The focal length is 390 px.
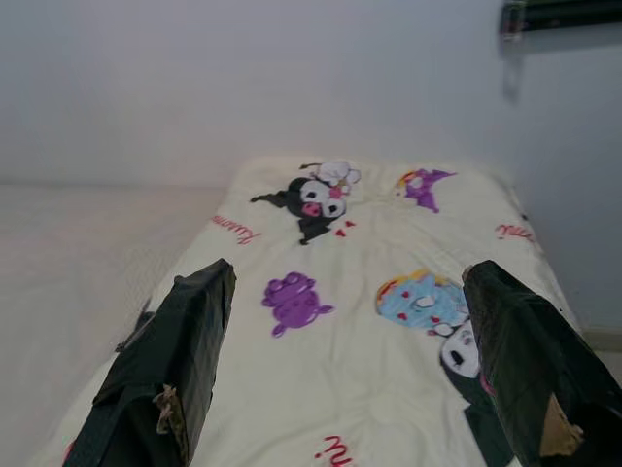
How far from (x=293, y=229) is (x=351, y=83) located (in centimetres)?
33.5

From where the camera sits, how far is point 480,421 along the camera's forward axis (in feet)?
1.40

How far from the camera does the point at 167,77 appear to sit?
912 millimetres

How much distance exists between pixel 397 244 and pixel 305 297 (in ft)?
0.67

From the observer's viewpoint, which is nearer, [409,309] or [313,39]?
[409,309]

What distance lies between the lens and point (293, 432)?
436 millimetres

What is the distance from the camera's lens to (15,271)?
2.775 feet

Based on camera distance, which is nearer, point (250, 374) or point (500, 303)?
point (500, 303)

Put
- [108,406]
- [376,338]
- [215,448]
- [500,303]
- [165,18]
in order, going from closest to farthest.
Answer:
[108,406] → [500,303] → [215,448] → [376,338] → [165,18]

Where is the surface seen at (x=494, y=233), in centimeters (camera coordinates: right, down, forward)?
(32.2, 1.0, 68.4)

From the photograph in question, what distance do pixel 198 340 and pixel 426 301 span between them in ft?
1.78

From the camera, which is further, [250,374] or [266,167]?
[266,167]

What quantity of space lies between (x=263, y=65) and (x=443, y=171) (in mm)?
449

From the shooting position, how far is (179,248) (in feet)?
2.74

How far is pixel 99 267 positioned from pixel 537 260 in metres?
0.83

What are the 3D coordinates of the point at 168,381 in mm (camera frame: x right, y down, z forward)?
(-23, 25, 64)

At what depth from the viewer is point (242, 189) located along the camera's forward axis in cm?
91.4

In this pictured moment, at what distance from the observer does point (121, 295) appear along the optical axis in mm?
743

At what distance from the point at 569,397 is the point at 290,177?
854 mm

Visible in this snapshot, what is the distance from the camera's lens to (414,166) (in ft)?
2.86

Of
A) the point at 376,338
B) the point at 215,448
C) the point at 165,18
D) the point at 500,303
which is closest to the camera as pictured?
the point at 500,303

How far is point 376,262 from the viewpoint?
671mm

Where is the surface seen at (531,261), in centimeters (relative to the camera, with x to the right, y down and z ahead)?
(35.1, 5.2, 61.9)
